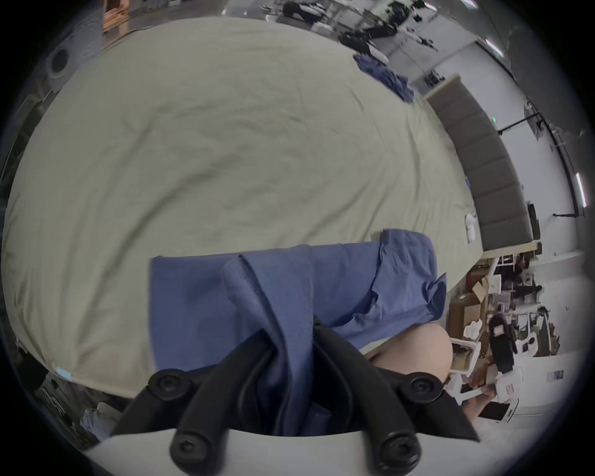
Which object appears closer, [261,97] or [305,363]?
[305,363]

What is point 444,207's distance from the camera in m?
0.433

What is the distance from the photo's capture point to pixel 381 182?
30.1 cm

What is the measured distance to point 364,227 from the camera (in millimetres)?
261

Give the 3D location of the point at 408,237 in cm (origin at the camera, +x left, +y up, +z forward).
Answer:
(-18.6, 0.2, 25.8)

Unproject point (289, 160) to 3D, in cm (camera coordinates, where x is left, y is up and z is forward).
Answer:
(1.1, 11.0, 23.2)

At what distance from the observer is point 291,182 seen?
226 mm

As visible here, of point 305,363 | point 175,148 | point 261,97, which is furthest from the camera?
point 261,97

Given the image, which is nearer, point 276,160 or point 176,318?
point 176,318

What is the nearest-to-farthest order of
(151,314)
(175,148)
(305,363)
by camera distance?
(305,363), (151,314), (175,148)

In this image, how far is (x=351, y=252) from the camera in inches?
8.97

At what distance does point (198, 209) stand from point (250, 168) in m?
0.083

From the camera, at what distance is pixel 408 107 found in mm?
526

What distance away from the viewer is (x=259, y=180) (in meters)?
0.209

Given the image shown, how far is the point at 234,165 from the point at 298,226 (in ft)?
0.367

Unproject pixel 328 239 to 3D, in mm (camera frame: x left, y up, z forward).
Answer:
(-42, -1, 232)

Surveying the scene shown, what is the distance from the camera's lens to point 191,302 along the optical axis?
15.3 centimetres

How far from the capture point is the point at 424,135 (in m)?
0.504

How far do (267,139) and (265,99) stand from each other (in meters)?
0.099

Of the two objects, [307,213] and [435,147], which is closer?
[307,213]

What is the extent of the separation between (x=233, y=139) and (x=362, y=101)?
0.388 m

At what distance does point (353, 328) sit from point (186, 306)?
191 millimetres

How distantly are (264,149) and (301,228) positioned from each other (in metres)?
0.121
